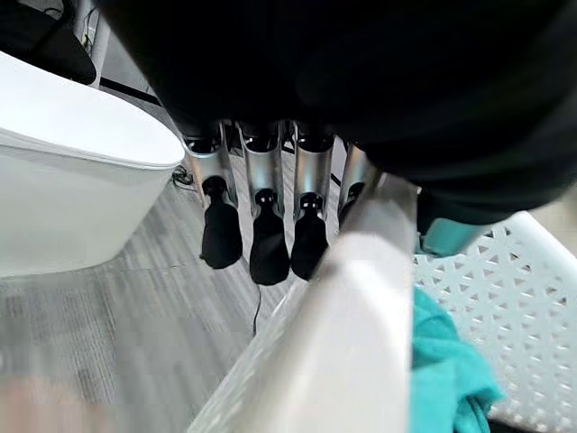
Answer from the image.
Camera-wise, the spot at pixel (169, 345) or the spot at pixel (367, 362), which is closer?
the spot at pixel (367, 362)
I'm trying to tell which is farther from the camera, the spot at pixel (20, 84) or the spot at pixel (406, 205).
the spot at pixel (20, 84)
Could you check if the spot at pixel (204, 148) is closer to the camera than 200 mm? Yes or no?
yes
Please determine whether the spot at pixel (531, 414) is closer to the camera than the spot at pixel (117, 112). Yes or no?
yes
